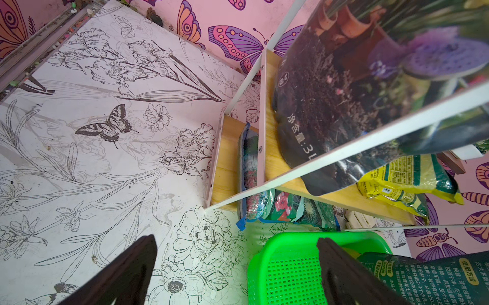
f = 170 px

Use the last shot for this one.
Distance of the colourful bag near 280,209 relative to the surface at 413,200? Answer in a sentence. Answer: I get 185 millimetres.
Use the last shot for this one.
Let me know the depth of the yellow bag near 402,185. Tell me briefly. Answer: Depth: 205 millimetres.
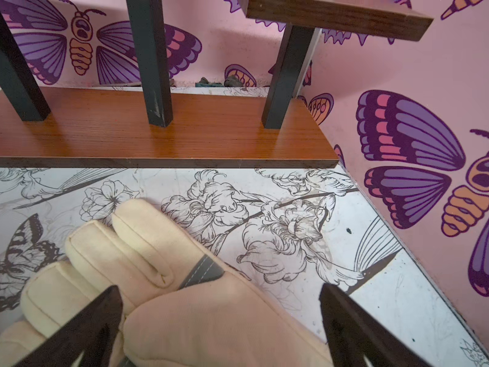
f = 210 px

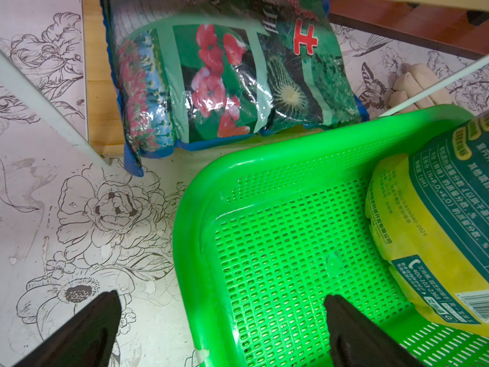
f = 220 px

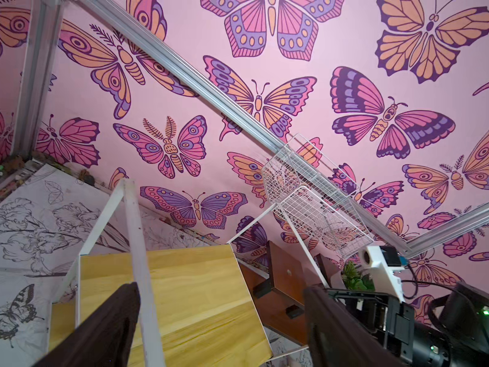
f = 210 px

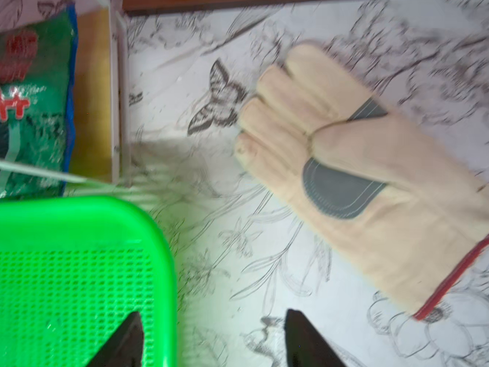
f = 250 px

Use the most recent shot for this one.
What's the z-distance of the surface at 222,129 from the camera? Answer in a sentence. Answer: It's about 285 millimetres away.
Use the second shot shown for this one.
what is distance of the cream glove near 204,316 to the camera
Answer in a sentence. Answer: The depth is 139 millimetres.
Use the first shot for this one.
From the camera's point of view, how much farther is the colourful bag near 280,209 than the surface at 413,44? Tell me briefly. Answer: Roughly 198 millimetres farther from the camera.
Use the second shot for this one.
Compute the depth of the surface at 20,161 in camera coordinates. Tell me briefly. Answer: Roughly 201 millimetres.
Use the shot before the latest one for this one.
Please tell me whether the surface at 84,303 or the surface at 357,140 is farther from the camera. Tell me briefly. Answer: Farther: the surface at 357,140
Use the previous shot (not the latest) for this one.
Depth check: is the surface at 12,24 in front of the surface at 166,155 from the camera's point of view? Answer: Yes.
